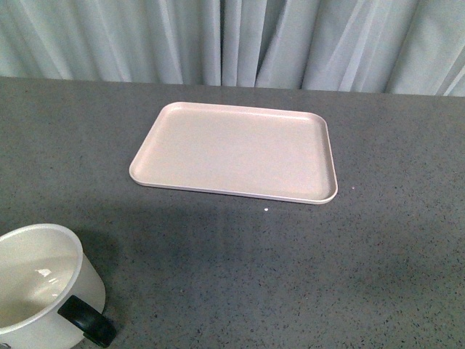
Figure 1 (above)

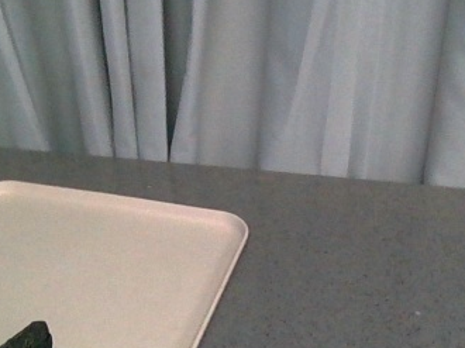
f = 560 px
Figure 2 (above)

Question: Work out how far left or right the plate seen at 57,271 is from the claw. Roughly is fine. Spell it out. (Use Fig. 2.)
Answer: Seventeen centimetres left

